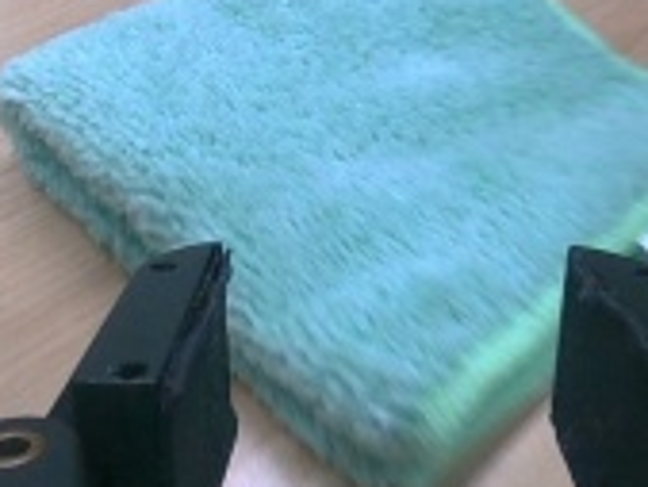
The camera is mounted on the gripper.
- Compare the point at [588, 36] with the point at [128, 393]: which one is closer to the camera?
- the point at [128, 393]
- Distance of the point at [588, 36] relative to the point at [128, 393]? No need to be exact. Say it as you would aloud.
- one hundred seventy-six millimetres
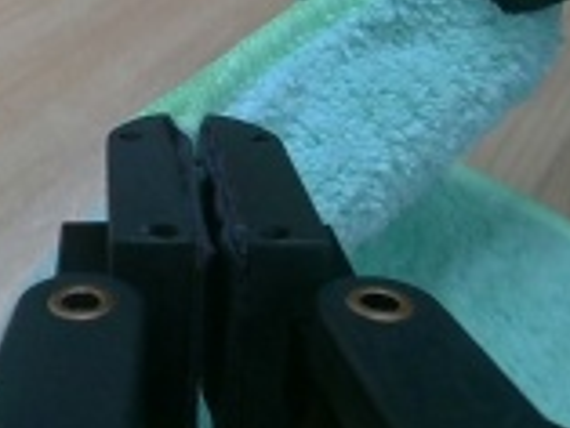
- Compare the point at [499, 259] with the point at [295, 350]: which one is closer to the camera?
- the point at [295, 350]
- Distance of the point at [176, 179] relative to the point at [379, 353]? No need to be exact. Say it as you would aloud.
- thirty-six millimetres
